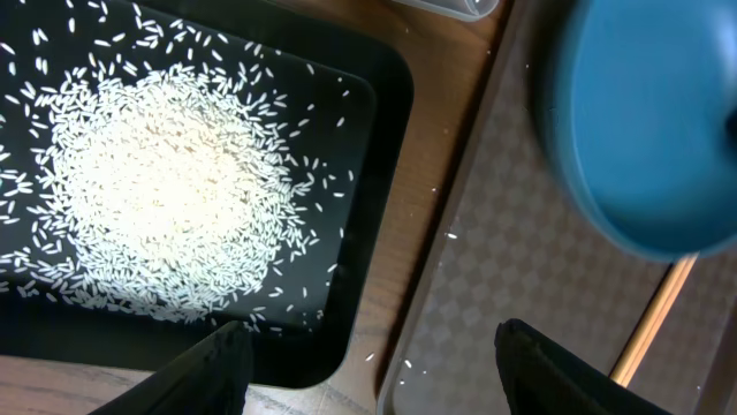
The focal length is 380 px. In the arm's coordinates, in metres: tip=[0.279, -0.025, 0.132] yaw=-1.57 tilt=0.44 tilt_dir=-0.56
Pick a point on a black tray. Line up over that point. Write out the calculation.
Black tray: at (58, 332)
Spot straight below the gripper: (315, 243)
Gap right in the picture ≈ -0.135 m
Gap up in the picture ≈ -0.042 m
Picture right, in the arm's axes = (cos(yaw), sin(yaw)) = (cos(-1.57), sin(-1.57)) = (0.001, -1.000)
Picture up, in the arm's axes = (-sin(yaw), cos(yaw)) = (1.000, 0.001)
Move = gap right × picture right + gap up × picture up = -0.135 × (0.001, -1.000) + (-0.042) × (1.000, 0.001) = (-0.042, 0.135) m
New position = tip + move = (0.279, -0.025) + (-0.042, 0.135) = (0.237, 0.110) m
Distance to move = √((-0.042)² + 0.135²) = 0.141 m
Already lined up (within 0.02 m)? 0.141 ≥ 0.02, so no
